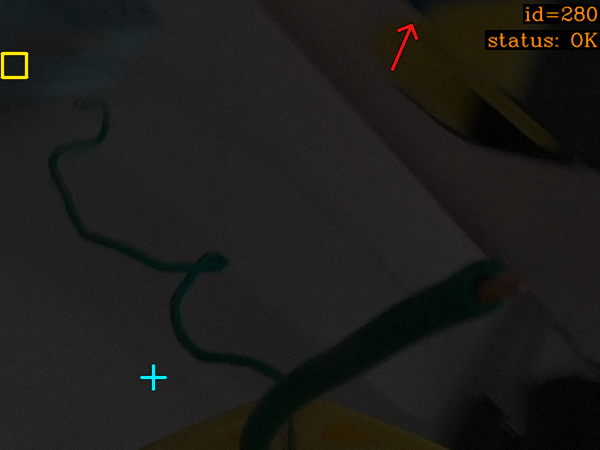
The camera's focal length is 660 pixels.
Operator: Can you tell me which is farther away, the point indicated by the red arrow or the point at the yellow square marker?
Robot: The point at the yellow square marker.
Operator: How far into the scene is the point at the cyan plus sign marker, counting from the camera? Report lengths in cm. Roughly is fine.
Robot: 43 cm.
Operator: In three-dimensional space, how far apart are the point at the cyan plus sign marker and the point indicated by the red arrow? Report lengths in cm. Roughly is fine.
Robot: 27 cm.
